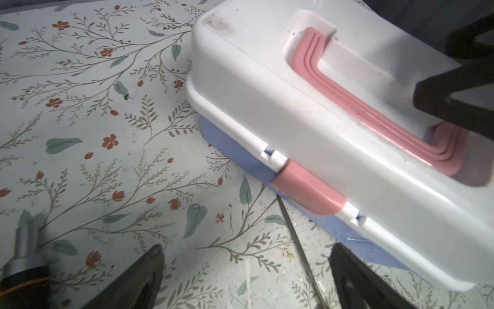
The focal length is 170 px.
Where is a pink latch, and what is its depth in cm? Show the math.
Pixel: (307, 192)
Opposite edges: (280, 171), (337, 212)
Span in pixels = sqrt((337 - 280)**2 + (212 - 171)**2) = 70 px
Real span ~ 4.9 cm
Distance = focal length * real span / span in pixels = 170 * 4.9 / 70 = 11.9 cm
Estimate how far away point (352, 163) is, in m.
0.102
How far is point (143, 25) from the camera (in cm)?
27.1
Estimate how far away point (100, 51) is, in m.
0.239
